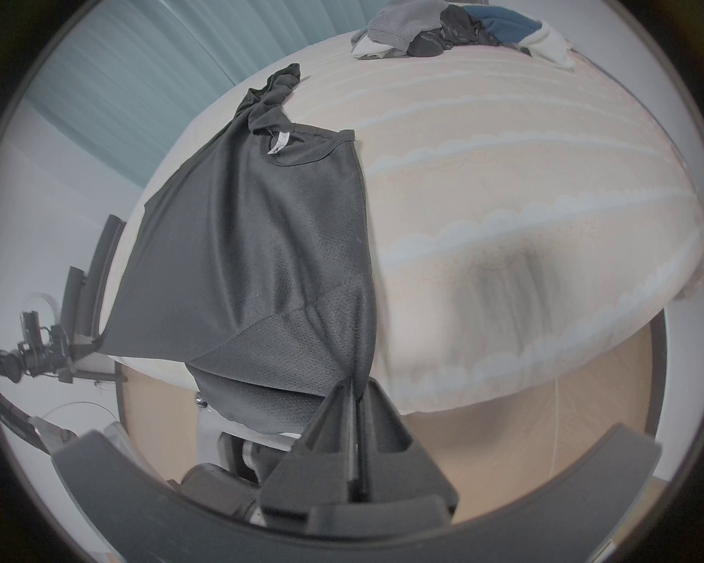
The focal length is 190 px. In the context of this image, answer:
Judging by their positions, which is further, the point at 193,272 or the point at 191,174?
the point at 191,174

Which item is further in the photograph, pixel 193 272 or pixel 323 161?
pixel 193 272

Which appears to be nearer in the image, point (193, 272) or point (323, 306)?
point (323, 306)

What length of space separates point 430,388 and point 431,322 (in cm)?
3.6

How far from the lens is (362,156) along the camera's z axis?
0.138 meters

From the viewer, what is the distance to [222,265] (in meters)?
0.138

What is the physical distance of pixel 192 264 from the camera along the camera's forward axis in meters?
0.171

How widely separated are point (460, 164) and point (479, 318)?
0.349 ft

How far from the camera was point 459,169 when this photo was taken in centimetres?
11.0

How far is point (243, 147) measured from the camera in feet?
0.629

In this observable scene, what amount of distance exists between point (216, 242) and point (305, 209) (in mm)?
90

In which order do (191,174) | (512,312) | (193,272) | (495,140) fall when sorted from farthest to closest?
(191,174) > (193,272) > (495,140) > (512,312)

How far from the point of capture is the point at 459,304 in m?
0.090

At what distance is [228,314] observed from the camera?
0.427 feet

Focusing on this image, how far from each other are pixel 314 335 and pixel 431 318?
65 mm

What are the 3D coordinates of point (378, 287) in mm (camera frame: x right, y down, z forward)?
(15, 3, 105)

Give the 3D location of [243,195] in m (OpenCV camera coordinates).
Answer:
(-0.107, -0.085, 0.162)

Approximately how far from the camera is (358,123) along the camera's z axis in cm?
15.6

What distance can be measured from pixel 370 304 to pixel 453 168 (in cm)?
11.2

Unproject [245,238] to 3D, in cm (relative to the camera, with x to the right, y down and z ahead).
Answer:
(-8.9, -3.7, 14.6)

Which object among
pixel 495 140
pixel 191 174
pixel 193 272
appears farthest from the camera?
pixel 191 174

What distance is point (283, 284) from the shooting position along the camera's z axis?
0.391 feet

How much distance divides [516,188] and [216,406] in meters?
0.286
